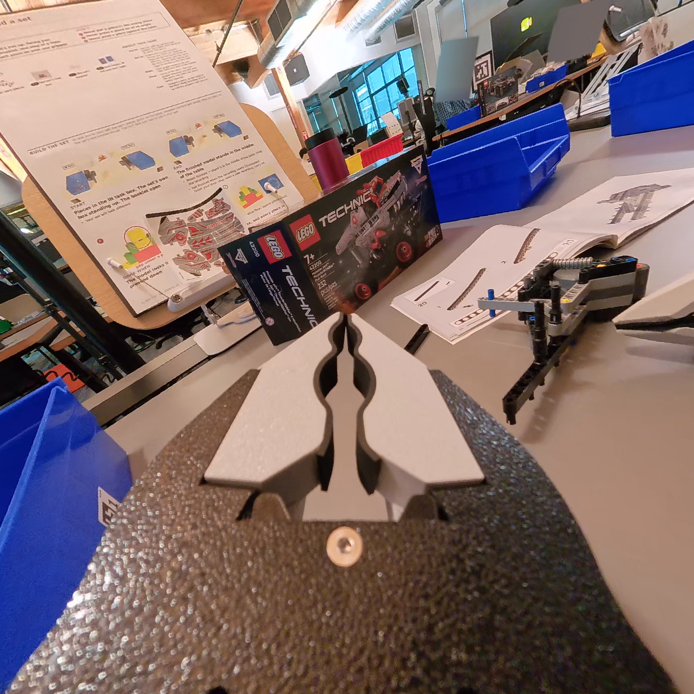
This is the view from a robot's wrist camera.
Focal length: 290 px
Estimate depth: the point at (496, 483). (Unit: cm) Digits only.
6.4
Can you tell me whether the point at (665, 213) or the partly built Lego assembly at pixel (555, 304) is closer to the camera?
partly built Lego assembly at pixel (555, 304)
how far away is the point at (587, 113) from the camera in this shot
(Unit: cm) Digits only.
82.9
